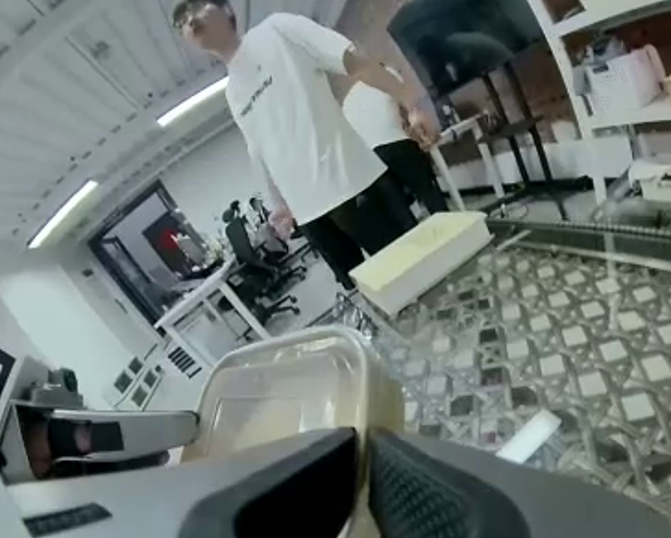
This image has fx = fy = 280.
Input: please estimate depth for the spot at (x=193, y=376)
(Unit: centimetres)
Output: The camera is 210 centimetres from the spot at (x=193, y=376).
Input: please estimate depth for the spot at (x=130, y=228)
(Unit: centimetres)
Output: The camera is 439 centimetres from the spot at (x=130, y=228).
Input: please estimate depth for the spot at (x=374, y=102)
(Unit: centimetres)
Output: The camera is 161 centimetres from the spot at (x=374, y=102).
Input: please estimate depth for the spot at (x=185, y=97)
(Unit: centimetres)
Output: The camera is 288 centimetres from the spot at (x=185, y=97).
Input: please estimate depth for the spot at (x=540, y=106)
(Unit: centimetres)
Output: The camera is 149 centimetres from the spot at (x=540, y=106).
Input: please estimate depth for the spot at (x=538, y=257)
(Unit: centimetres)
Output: The camera is 32 centimetres from the spot at (x=538, y=257).
